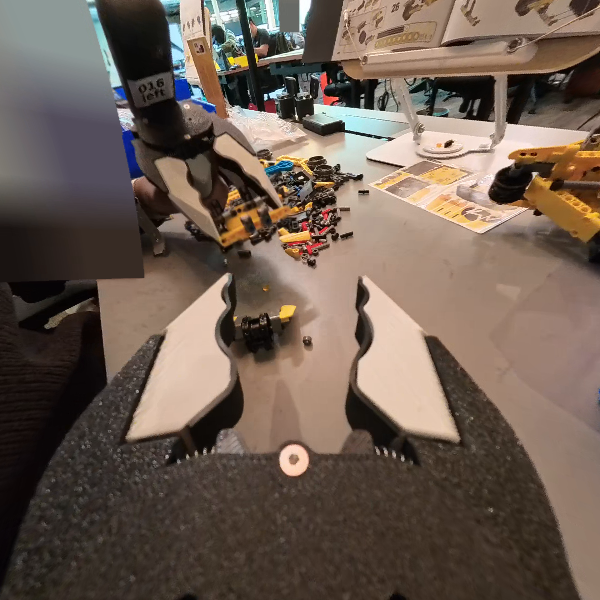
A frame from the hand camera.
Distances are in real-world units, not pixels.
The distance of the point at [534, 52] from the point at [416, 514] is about 41.5 cm.
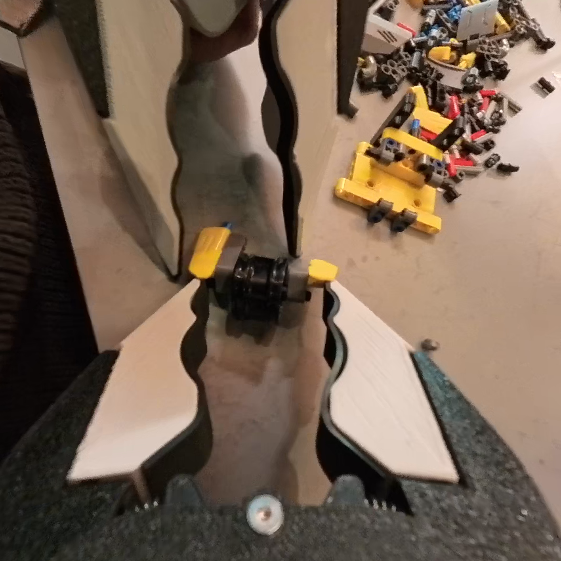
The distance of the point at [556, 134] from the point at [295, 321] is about 29.0 cm.
